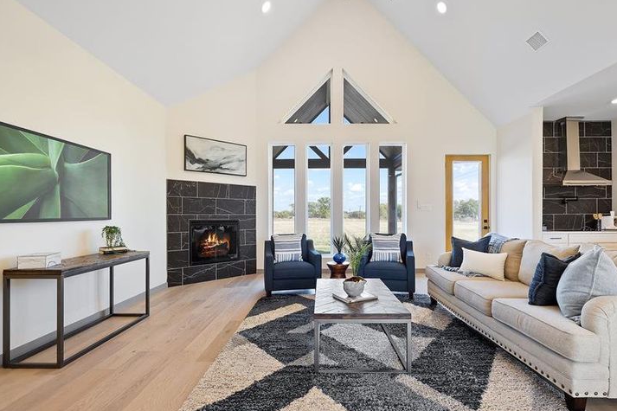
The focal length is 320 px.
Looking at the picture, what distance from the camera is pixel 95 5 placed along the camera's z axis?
3036 millimetres

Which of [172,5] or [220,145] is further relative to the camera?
[220,145]

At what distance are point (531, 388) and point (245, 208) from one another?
4718 millimetres

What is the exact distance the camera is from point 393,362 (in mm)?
2341

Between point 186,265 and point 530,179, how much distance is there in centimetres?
549

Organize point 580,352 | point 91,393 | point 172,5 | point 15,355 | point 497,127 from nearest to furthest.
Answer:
point 580,352, point 91,393, point 15,355, point 172,5, point 497,127

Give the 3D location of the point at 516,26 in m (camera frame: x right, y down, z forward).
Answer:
(2.57, -2.21, 3.89)

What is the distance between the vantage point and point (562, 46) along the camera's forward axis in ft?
11.9

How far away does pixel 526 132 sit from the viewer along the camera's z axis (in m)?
4.89

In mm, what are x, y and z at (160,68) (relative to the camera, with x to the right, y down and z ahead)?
(-1909, -1766, 4231)

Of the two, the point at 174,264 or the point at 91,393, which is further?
the point at 174,264

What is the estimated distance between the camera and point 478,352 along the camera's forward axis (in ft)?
8.15

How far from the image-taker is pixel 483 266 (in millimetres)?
3294

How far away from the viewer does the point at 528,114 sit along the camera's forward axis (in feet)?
16.0

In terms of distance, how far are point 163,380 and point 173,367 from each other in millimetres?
178

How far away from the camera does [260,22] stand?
4.85m

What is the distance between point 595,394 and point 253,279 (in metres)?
4.43

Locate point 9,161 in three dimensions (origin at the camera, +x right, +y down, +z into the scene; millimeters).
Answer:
(-2236, -326, 2459)

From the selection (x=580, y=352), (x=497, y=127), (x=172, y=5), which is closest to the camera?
(x=580, y=352)

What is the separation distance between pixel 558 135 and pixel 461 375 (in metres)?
5.21

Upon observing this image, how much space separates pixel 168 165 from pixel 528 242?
4.86 meters

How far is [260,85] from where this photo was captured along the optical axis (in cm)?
595
